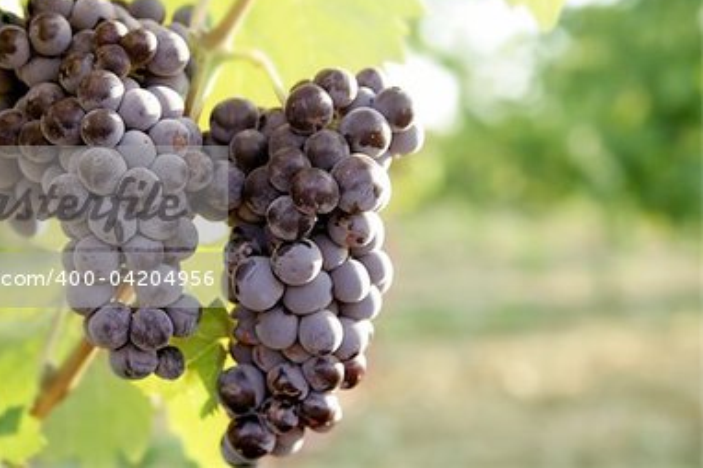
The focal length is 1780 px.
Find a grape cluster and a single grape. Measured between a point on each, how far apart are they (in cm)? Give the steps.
Grape cluster: pixel (102, 155), depth ≈ 48.8 cm
Single grape: pixel (361, 185), depth ≈ 49.4 cm
Offset across the image ≈ 7.2 cm
Depth offset = 49.4 − 48.8 = 0.6 cm
Straight-line distance = √(offset across the image² + depth offset²) = √(7.2² + 0.6²) = 7.2 cm
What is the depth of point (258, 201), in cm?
50.5
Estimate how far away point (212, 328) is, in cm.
53.3
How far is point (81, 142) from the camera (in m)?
0.502
